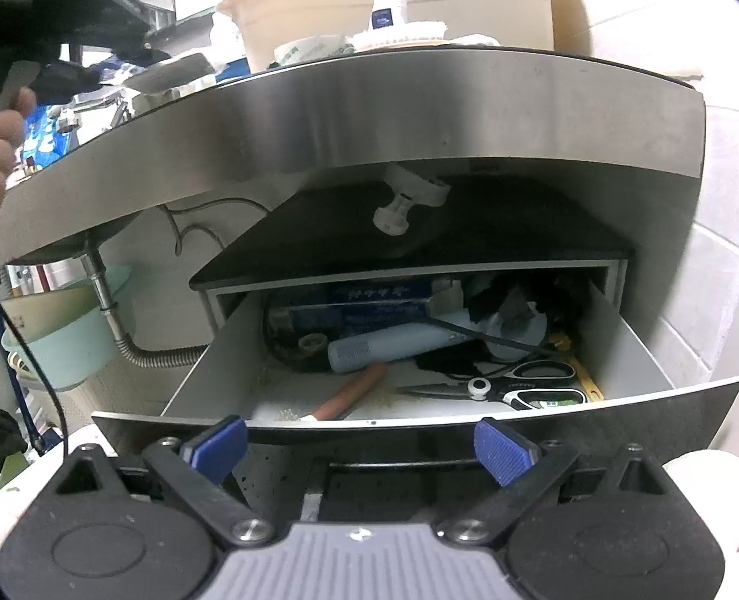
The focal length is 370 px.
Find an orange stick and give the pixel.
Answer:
[352, 395]

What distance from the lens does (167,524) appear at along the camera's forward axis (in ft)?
0.162

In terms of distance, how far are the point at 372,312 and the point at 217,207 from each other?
471 millimetres

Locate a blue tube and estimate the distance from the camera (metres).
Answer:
(395, 350), 0.379 metres

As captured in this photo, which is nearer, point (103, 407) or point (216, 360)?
point (216, 360)

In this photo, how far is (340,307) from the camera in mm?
419

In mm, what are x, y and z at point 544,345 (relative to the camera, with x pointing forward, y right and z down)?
(369, 190, 46)

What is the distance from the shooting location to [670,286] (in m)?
0.244

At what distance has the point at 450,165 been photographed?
63.2 cm

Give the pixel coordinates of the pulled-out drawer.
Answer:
[665,395]

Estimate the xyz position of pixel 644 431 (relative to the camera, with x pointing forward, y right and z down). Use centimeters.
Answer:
(14.1, 13.9, 6.3)

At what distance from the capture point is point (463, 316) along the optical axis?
1.257 ft

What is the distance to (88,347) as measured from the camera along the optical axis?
54.4 centimetres

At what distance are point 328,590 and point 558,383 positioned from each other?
34.4 centimetres

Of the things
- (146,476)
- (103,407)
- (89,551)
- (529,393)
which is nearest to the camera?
(89,551)

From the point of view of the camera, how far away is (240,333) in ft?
1.265

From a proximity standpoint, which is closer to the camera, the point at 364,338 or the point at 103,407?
the point at 364,338

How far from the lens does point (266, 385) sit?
1.301 feet

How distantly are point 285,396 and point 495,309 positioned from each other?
0.235 meters

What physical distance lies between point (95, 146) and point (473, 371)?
1.179 ft
